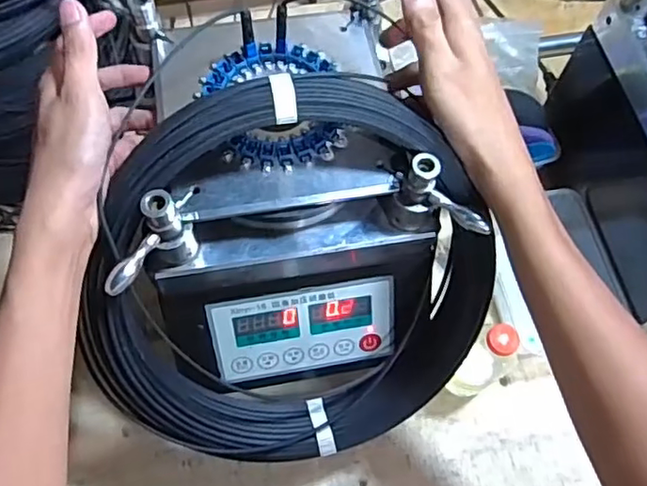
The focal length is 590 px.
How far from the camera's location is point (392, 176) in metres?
0.417

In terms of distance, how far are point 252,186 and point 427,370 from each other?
8.75 inches

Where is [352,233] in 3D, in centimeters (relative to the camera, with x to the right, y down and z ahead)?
(2.1, -0.7, 43.7)

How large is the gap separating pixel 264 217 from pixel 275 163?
1.54 inches

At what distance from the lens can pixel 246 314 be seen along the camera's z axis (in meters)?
0.476

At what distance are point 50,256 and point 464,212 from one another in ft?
0.871

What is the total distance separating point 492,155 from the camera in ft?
1.238

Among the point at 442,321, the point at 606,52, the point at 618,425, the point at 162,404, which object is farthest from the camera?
the point at 606,52

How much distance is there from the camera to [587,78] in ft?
2.080

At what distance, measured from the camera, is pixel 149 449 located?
59.0cm

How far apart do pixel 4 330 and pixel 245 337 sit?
19.7 cm

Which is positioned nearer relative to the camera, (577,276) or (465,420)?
(577,276)

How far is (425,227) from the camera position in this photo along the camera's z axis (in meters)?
0.450

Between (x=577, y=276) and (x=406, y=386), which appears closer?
(x=577, y=276)

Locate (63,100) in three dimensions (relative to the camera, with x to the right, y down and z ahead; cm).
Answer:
(-15.8, -8.7, 36.0)

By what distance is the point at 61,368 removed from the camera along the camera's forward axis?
351mm

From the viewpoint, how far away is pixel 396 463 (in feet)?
1.954

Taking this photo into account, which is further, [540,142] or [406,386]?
[540,142]

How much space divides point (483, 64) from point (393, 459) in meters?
0.395

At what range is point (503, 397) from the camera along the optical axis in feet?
2.055

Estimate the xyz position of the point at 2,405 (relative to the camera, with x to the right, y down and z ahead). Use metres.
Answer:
(-0.175, 0.088, 0.322)

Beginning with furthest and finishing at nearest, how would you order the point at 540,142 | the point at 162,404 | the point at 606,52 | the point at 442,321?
the point at 540,142 > the point at 606,52 > the point at 442,321 > the point at 162,404

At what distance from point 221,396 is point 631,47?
48.5 centimetres
